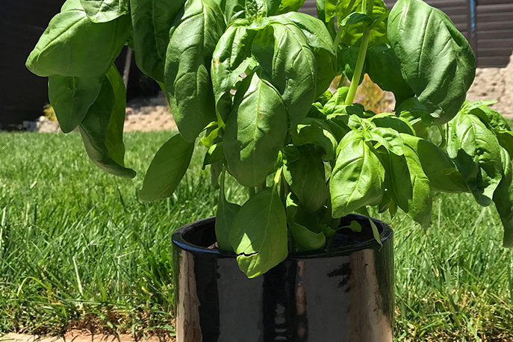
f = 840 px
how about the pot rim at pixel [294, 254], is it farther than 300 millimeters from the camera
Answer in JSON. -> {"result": true}
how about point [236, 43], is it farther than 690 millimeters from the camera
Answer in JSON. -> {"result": false}
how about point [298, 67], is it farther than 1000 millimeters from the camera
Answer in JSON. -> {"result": false}
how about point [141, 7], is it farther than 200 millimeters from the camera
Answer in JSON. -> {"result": true}
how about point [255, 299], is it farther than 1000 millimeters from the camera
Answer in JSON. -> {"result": false}
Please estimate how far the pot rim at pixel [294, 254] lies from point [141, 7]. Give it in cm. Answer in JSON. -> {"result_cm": 20.8}
